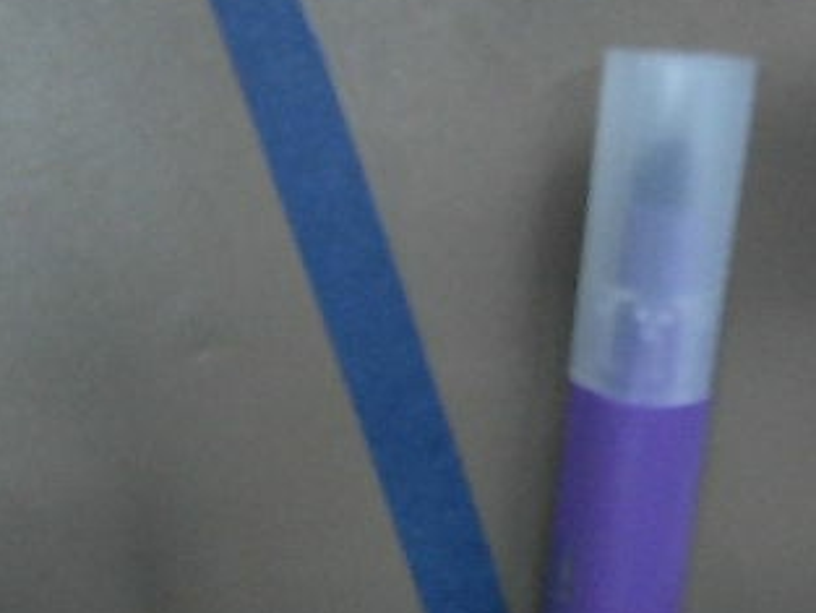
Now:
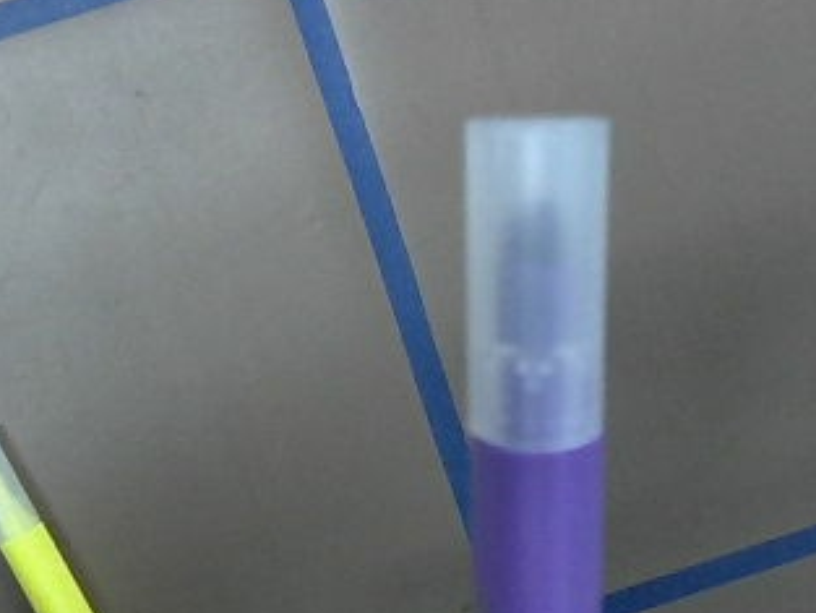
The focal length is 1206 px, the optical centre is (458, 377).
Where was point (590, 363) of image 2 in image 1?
moved
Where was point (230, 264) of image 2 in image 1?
out of view
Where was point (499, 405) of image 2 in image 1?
moved
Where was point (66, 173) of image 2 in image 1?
out of view
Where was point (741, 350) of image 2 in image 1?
out of view
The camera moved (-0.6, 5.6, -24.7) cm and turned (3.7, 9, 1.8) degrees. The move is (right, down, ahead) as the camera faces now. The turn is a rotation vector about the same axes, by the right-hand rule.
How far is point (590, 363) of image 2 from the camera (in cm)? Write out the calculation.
Match in image 1: it moved, so can't triangulate
Estimated depth: about 13.5 cm
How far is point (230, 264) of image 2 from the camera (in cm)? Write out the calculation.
Match in image 1: out of view, so can't triangulate
Estimated depth: about 38.3 cm
